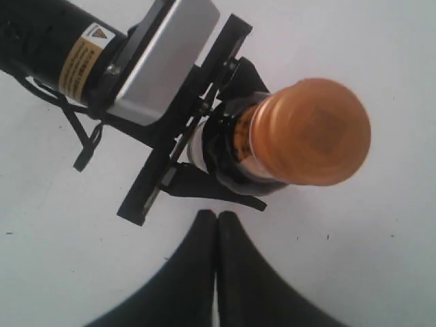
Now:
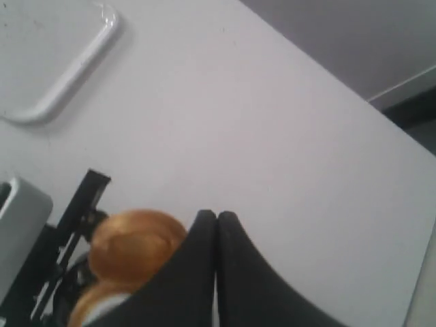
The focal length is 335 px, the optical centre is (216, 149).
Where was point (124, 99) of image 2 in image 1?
out of view
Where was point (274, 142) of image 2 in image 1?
[417, 36]
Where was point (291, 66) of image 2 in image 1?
out of view
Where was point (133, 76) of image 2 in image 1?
out of view
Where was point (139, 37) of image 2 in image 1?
out of view
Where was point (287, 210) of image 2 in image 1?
[418, 114]
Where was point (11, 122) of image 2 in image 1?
out of view
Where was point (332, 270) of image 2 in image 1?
out of view
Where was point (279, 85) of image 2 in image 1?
out of view
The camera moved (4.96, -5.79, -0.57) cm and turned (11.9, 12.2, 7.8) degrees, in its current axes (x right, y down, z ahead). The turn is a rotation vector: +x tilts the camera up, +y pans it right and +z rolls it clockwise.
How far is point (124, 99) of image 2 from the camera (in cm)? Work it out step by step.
Match in image 1: out of view, so can't triangulate
Depth ≈ 41.1 cm
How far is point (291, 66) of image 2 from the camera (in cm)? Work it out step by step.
Match in image 1: out of view, so can't triangulate
Depth ≈ 50.9 cm
